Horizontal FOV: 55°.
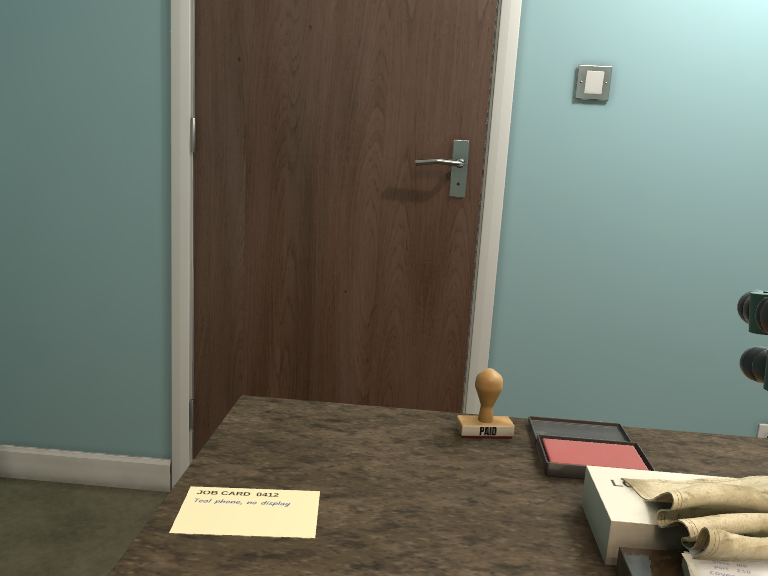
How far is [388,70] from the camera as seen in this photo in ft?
6.25

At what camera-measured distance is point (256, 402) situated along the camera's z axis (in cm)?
89.5

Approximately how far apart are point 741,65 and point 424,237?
90.8 cm

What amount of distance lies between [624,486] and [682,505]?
8.3cm

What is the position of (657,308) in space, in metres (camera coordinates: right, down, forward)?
(0.741, 0.056, 1.983)

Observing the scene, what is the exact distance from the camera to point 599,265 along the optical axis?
1.97 meters

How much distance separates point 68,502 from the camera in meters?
2.09

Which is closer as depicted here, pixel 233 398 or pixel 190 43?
pixel 190 43

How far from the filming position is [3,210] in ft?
6.74

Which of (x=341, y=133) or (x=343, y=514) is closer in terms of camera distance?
(x=343, y=514)

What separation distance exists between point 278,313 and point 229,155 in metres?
0.46

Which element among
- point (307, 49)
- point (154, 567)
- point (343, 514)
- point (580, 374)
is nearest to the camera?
point (154, 567)

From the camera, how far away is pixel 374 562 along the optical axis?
58.0 centimetres

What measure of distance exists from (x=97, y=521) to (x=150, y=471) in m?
0.21

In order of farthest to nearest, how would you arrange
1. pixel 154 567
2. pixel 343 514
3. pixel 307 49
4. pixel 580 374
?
pixel 580 374 > pixel 307 49 > pixel 343 514 > pixel 154 567

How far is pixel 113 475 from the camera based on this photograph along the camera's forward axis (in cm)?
218.6

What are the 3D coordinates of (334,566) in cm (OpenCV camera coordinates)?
(-3.9, 21.8, 57.1)

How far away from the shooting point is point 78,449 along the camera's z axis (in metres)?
2.19

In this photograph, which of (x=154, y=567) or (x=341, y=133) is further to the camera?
(x=341, y=133)

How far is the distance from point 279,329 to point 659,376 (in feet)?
3.50

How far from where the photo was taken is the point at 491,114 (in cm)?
190.0

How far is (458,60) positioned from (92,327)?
1267 millimetres

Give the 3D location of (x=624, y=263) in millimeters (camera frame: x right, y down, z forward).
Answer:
(646, -66, 1964)
